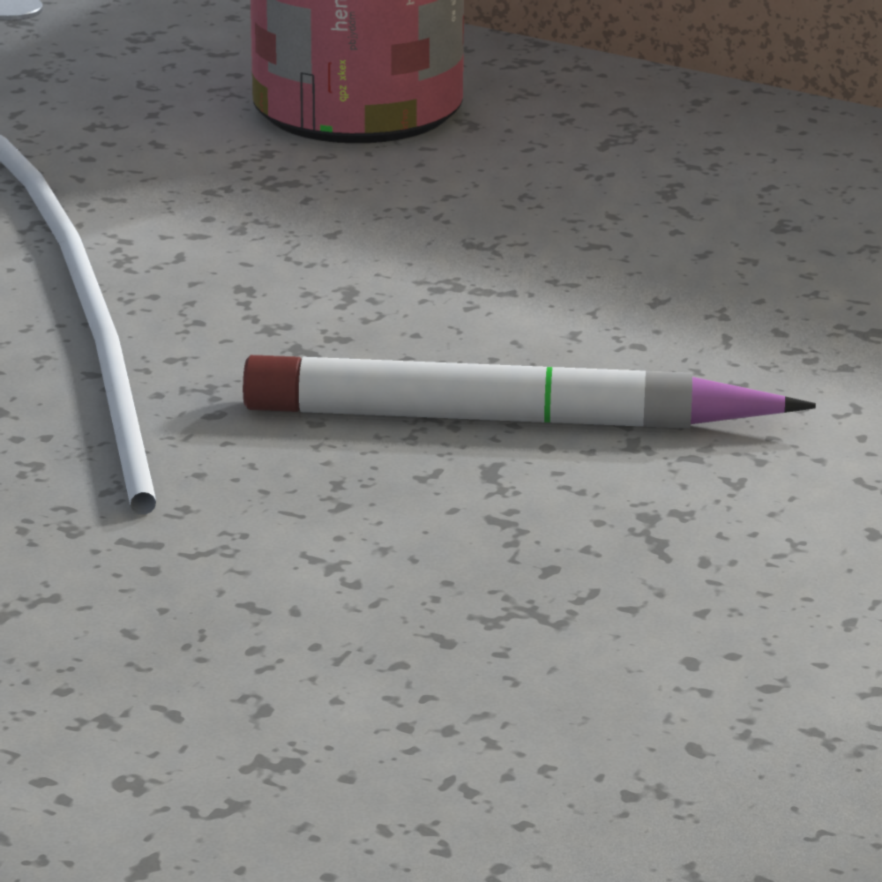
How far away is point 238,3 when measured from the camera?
3.320 ft

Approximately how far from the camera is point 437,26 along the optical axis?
2.903 ft

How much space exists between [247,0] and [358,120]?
0.480 ft

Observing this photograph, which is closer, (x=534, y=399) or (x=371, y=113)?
(x=534, y=399)

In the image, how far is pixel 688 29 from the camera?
95.1 cm

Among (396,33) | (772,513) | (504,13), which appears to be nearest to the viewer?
(772,513)

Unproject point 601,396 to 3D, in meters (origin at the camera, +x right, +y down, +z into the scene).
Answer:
(0.039, -0.011, 0.717)

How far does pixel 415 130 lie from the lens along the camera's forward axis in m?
0.90

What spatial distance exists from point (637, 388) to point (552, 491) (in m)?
0.04

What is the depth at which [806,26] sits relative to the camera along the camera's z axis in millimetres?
928

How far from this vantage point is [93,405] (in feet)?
2.40

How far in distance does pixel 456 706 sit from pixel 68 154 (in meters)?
0.33

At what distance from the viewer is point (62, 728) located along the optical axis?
1.969 ft

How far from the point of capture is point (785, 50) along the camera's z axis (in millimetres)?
935

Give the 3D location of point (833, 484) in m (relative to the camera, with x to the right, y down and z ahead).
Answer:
(0.094, 0.010, 0.698)

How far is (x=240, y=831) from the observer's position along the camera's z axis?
56.8 cm

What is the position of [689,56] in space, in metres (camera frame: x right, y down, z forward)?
(0.081, -0.126, 0.955)

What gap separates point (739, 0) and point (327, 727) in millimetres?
408

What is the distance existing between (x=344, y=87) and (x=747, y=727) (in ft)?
1.11

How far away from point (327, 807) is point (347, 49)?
35.6cm

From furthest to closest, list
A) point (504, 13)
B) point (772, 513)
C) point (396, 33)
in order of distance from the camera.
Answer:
point (504, 13) → point (396, 33) → point (772, 513)

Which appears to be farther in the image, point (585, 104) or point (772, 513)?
point (585, 104)

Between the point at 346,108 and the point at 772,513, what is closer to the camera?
the point at 772,513
